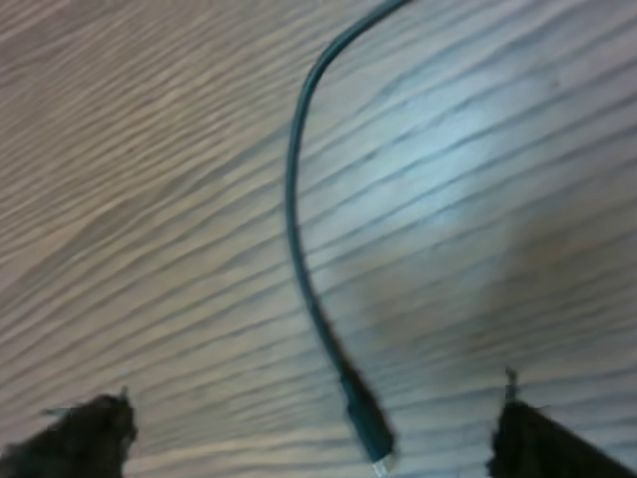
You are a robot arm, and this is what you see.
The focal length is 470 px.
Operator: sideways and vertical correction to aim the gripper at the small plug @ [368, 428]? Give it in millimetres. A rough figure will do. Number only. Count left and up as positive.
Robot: (-20, -70)
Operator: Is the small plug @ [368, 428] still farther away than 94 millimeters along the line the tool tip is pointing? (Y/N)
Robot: N.
